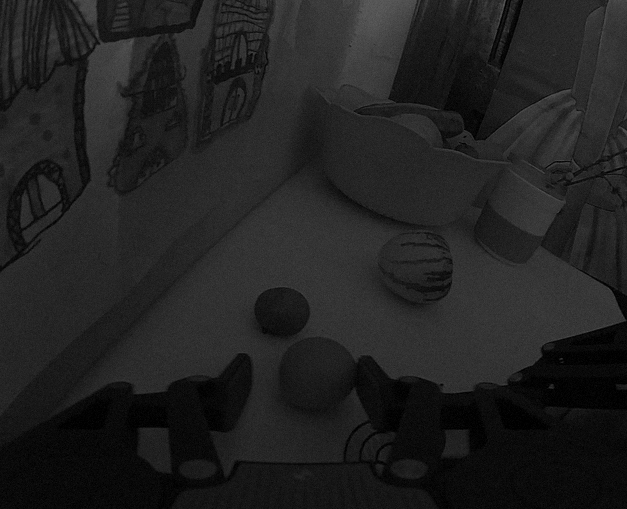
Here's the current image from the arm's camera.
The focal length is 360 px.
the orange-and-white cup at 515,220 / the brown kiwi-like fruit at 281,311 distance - 0.280m
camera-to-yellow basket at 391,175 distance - 0.301m
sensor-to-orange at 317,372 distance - 0.145m
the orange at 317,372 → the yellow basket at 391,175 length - 0.206m
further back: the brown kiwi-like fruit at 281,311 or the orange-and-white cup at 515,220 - the orange-and-white cup
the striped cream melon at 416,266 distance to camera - 0.227m
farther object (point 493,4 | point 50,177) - point 493,4
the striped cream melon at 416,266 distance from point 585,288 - 0.342m
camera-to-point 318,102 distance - 0.370m
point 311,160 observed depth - 0.428m
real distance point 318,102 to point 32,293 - 0.347m
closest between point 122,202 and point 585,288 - point 122,202
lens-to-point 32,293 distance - 0.087m
